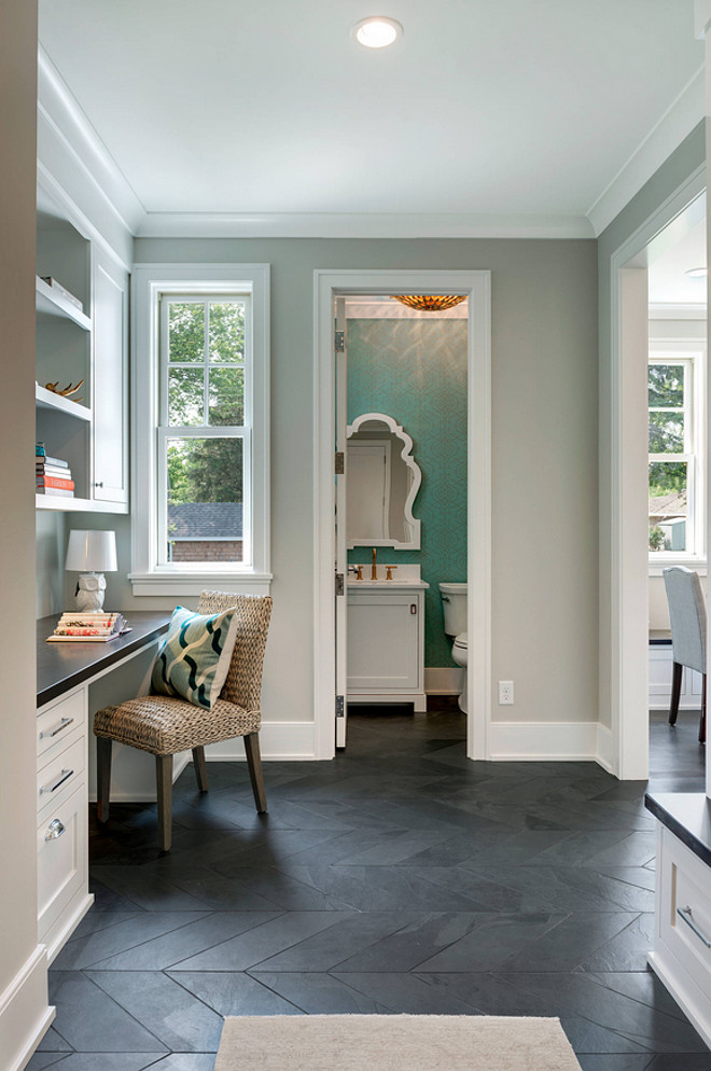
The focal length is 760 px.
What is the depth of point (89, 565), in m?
3.32
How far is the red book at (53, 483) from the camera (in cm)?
285.6
